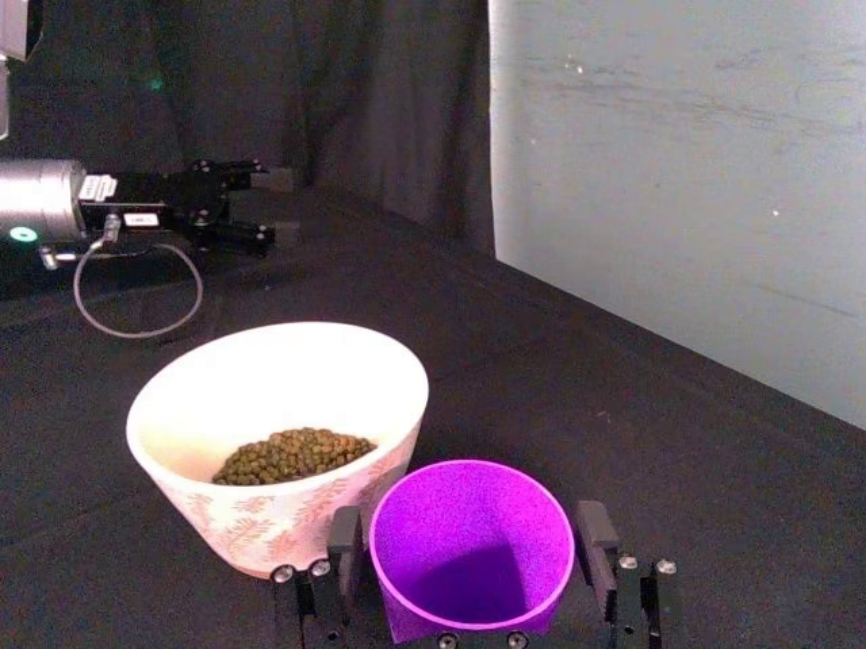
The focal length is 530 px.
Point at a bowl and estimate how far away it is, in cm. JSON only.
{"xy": [253, 384], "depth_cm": 29.8}
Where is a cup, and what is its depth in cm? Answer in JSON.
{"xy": [470, 540], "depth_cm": 16.9}
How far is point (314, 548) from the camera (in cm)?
22.3
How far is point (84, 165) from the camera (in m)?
0.732
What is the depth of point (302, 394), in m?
0.310
